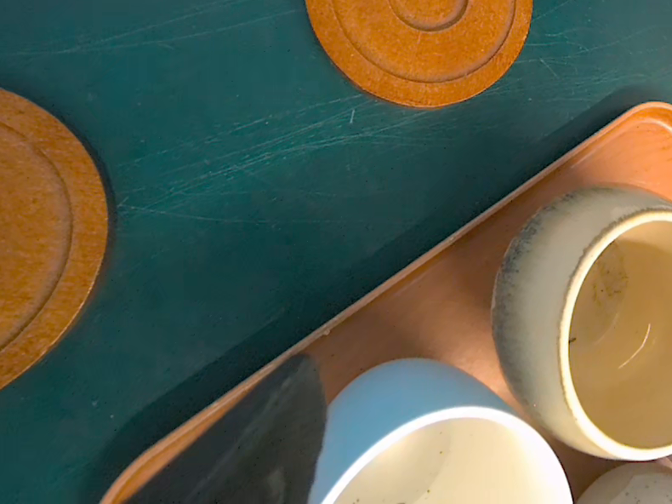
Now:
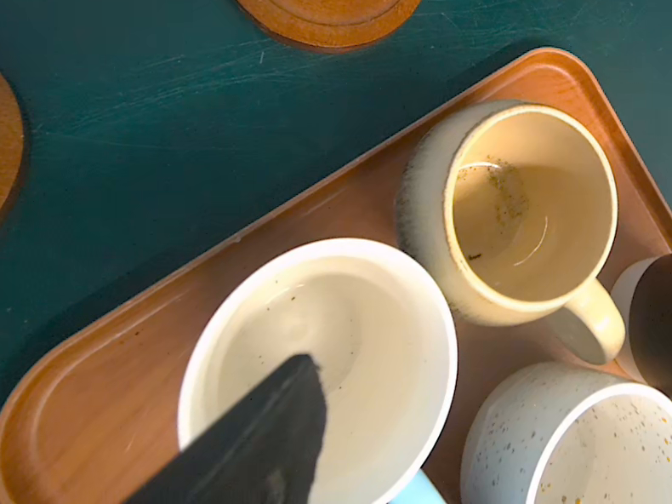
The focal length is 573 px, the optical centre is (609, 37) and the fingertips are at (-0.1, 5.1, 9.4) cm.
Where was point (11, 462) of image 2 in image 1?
out of view
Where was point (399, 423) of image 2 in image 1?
out of view
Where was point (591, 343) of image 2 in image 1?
out of view
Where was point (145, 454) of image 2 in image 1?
out of view
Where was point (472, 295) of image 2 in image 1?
[586, 441]
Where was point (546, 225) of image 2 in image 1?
[650, 323]
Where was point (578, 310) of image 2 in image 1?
out of view
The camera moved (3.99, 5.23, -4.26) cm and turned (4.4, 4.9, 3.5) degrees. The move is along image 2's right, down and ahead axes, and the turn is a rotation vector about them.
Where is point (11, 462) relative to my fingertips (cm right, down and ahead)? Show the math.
In image 1: out of view, so can't triangulate
Estimated depth ~ 20.9 cm
Right of the camera ~ -22.1 cm
Down from the camera ~ 14.5 cm
Offset = (right, down, depth) - fingertips = (-22.1, 14.5, 20.9) - (-0.1, 5.1, 9.4) = (-22.0, 9.4, 11.5) cm
Between the fingers? no
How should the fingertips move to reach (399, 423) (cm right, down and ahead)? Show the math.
In image 1: out of view, so can't triangulate
Estimated depth ~ 21.8 cm
Right of the camera ~ -8.0 cm
Down from the camera ~ 13.6 cm
Offset = (right, down, depth) - fingertips = (-8.0, 13.6, 21.8) - (-0.1, 5.1, 9.4) = (-7.9, 8.5, 12.4) cm
Between the fingers? no
